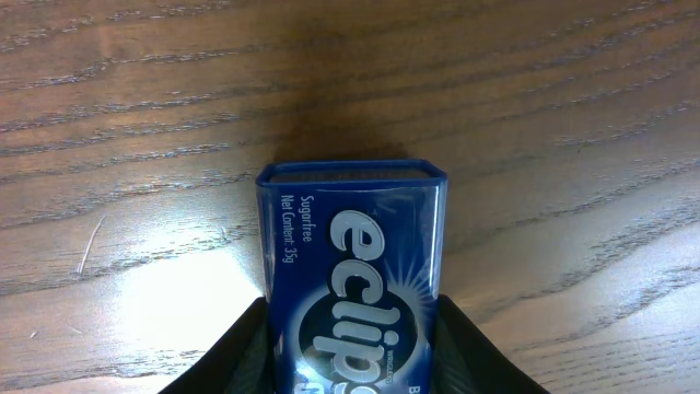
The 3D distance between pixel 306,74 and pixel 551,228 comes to 3 inches.
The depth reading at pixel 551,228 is 4 inches.
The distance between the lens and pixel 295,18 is 3 inches.
